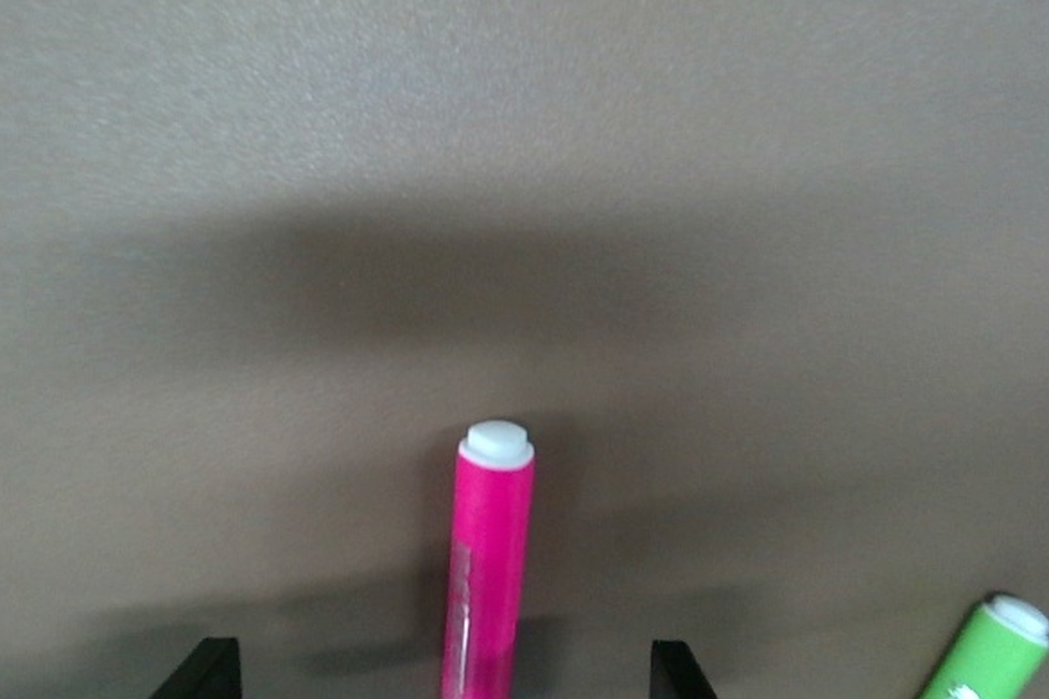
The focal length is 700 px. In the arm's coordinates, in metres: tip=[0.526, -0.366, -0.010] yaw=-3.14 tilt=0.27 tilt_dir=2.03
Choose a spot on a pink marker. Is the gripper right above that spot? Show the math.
Pink marker: pixel (490, 621)
Going straight down, the gripper lands at: (447, 655)
Offset right in the picture ~ 0.009 m
Offset up in the picture ~ 0.019 m
Picture right, in the arm's axes = (cos(yaw), sin(yaw)) = (cos(-3.14), sin(-3.14)) = (-1.000, -0.002)
Picture up, in the arm's axes = (-sin(yaw), cos(yaw)) = (0.002, -1.000)
Move = offset right * picture right + offset up * picture up = 0.009 * (-1.000, -0.002) + 0.019 * (0.002, -1.000) = (-0.009, -0.019) m
New position = tip + move = (0.526, -0.366) + (-0.009, -0.019) = (0.517, -0.385) m
Distance to move = sqrt((-0.009)**2 + (-0.019)**2) = 0.021 m
Lined up (within 0.02 m)? 0.021 >= 0.02, so no
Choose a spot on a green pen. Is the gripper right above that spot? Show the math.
Green pen: pixel (967, 690)
Going straight down, the gripper lands at: (447, 655)
Offset right in the picture ~ 0.131 m
Offset up in the picture ~ -0.018 m
Picture right, in the arm's axes = (cos(yaw), sin(yaw)) = (cos(-3.14), sin(-3.14)) = (-1.000, -0.002)
Picture up, in the arm's axes = (-sin(yaw), cos(yaw)) = (0.002, -1.000)
Move = offset right * picture right + offset up * picture up = 0.131 * (-1.000, -0.002) + (-0.018) * (0.002, -1.000) = (-0.131, 0.018) m
New position = tip + move = (0.526, -0.366) + (-0.131, 0.018) = (0.395, -0.348) m
Distance to move = sqrt((-0.131)**2 + 0.018**2) = 0.132 m
Lined up (within 0.02 m)? 0.132 >= 0.02, so no
